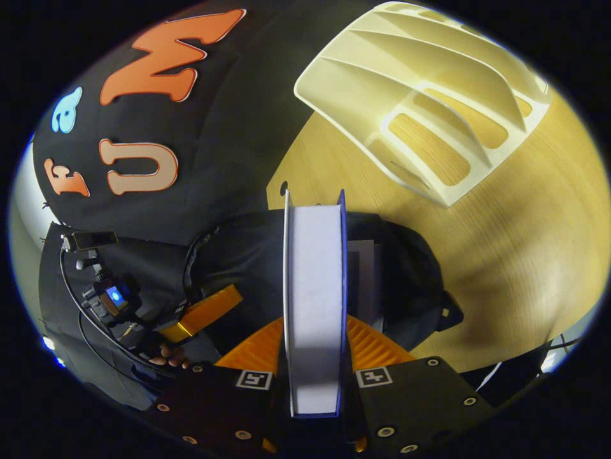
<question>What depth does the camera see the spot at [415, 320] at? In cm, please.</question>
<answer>20.8 centimetres</answer>
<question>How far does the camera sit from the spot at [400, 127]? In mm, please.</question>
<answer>277 millimetres</answer>
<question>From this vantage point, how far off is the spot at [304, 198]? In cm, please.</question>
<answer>53.7 centimetres</answer>
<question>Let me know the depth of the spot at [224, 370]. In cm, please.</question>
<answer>6.2 centimetres</answer>
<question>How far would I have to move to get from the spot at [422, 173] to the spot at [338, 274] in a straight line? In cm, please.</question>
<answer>22.5 centimetres</answer>
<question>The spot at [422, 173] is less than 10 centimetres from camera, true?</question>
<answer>No</answer>
